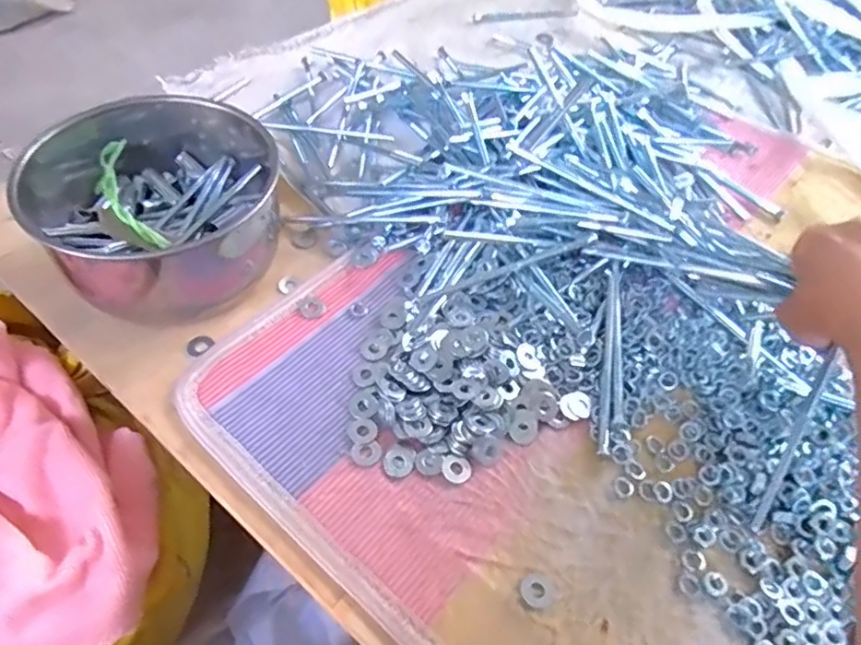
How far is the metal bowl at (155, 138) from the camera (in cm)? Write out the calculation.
Edges: (8, 208), (277, 208)
Actual size ≈ 20.0 cm
Size in pixels = 277 - 8 = 269 px
Focal length ≈ 600 px
Distance = focal length * actual size / size in pixels = 600 * 20.0 / 269 = 44.6 cm
